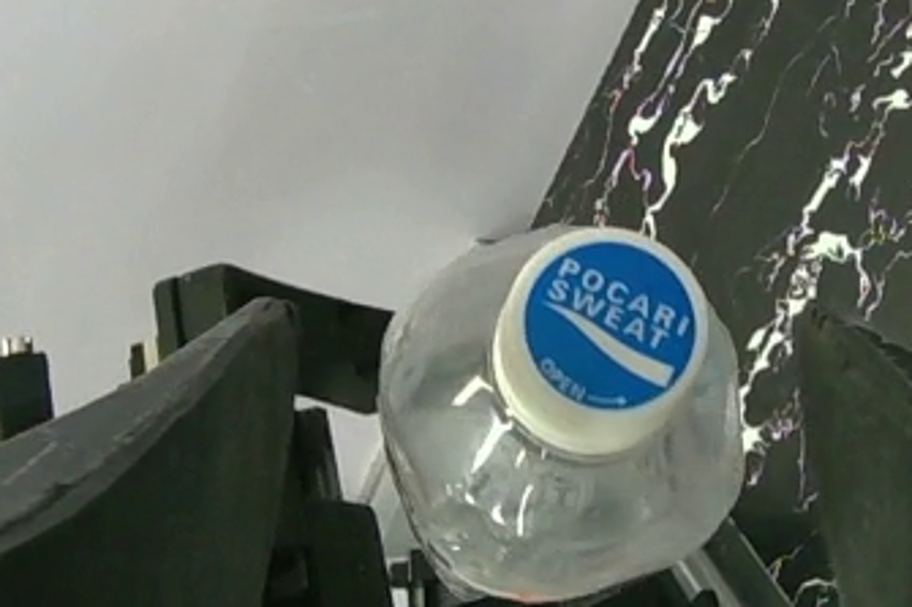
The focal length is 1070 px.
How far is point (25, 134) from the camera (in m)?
0.639
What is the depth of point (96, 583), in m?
0.083
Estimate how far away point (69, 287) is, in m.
0.705
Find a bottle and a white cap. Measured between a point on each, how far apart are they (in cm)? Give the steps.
Bottle: pixel (559, 371), depth: about 14.9 cm
White cap: pixel (600, 330), depth: about 15.1 cm
Offset in the image plane: about 0.8 cm
Depth offset = 15.1 - 14.9 = 0.2 cm
Total distance = sqrt(offset in the image plane^2 + depth offset^2) = sqrt(0.8^2 + 0.2^2) = 0.8 cm
